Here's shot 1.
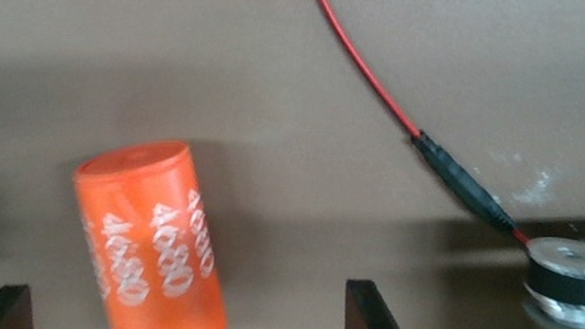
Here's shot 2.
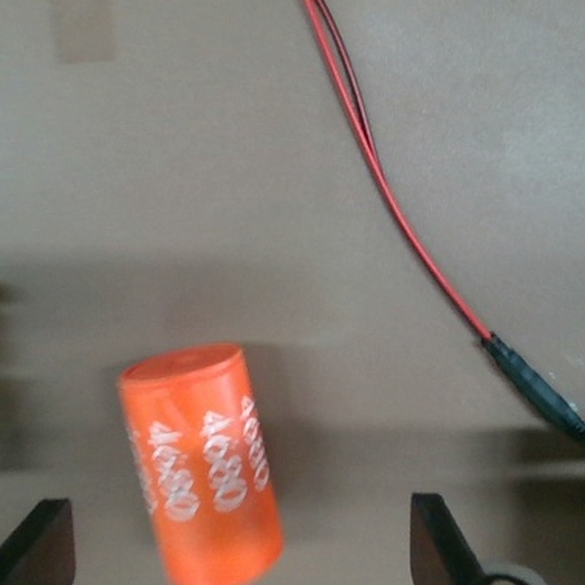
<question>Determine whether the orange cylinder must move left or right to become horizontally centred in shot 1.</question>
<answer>right</answer>
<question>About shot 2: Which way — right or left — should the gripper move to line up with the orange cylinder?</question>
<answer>left</answer>
